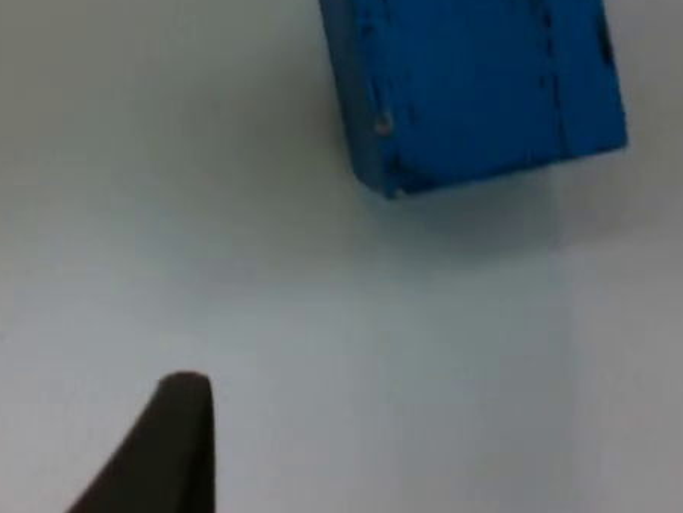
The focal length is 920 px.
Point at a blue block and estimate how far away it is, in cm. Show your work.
Pixel: (471, 43)
Edges: (335, 77), (606, 23)
Size in the image = sqrt((606 - 335)^2 + (77 - 23)^2) = 276 px
True size: about 6.0 cm
Depth = focal length * true size / size in the image = 920 * 6.0 / 276 = 20.0 cm
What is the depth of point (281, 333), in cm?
23.2
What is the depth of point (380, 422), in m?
0.235
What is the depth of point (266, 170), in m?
0.229
